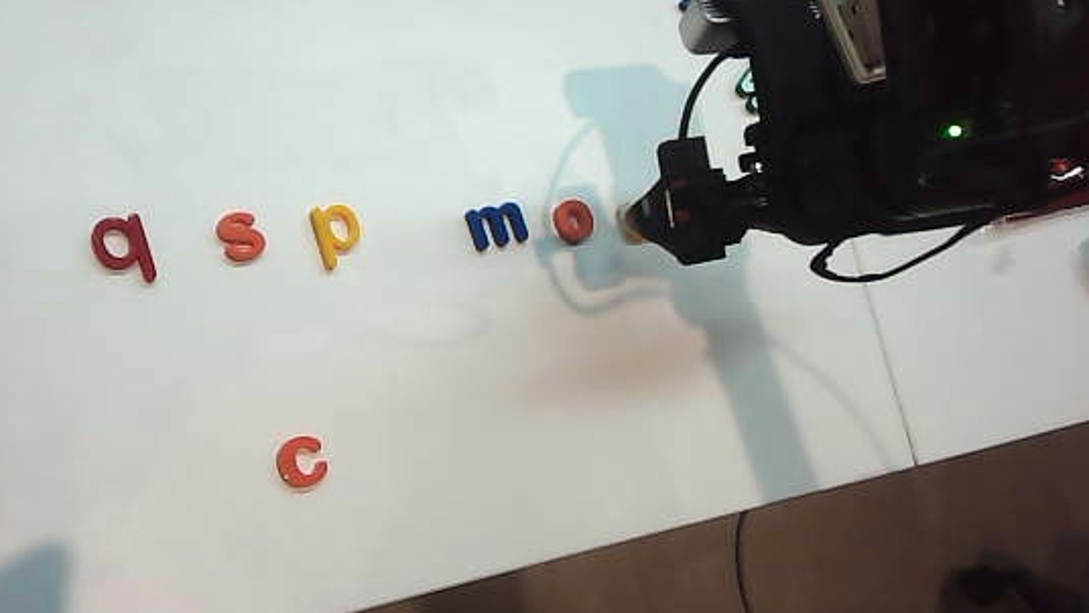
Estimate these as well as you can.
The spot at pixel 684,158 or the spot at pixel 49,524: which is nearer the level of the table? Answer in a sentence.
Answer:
The one that's lower is the spot at pixel 49,524.
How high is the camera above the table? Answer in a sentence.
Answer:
The lens's height over the table is 43.0cm.
